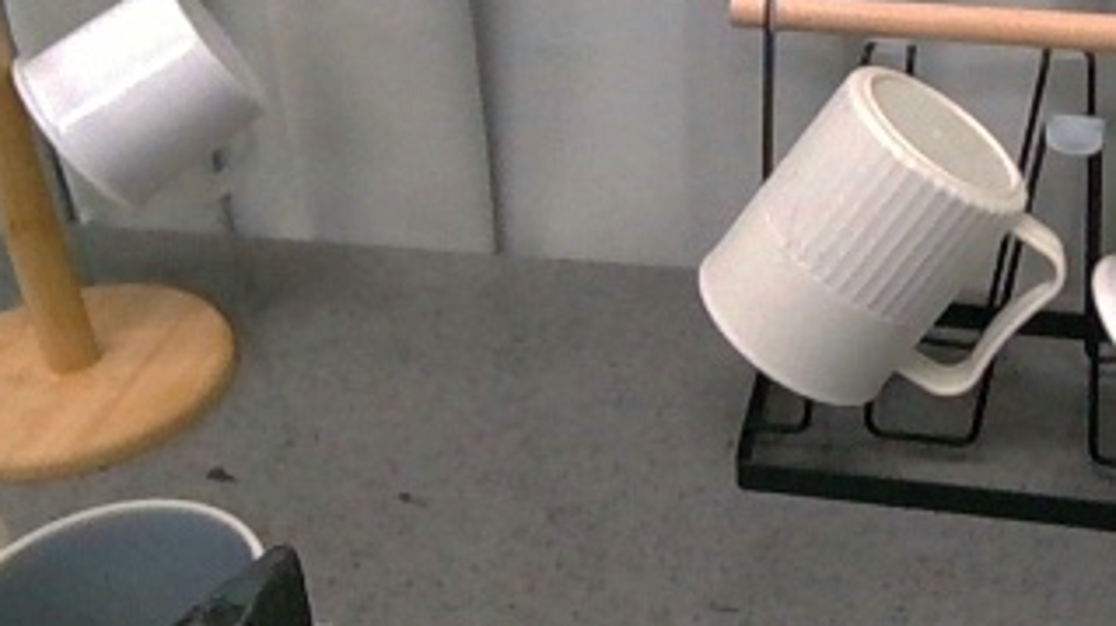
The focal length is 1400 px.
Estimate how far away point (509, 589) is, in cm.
49.7
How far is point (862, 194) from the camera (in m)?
0.46
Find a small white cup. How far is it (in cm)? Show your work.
Position in the image: (145, 89)
Endpoints: (98, 18), (188, 172)
Size in pixels = √((188 − 98)² + (172 − 18)²) = 178 px
Real size ≈ 6.7 cm
Depth = focal length × real size ÷ size in pixels = 1400 × 6.7 ÷ 178 = 52.7 cm
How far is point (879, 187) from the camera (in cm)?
45.6
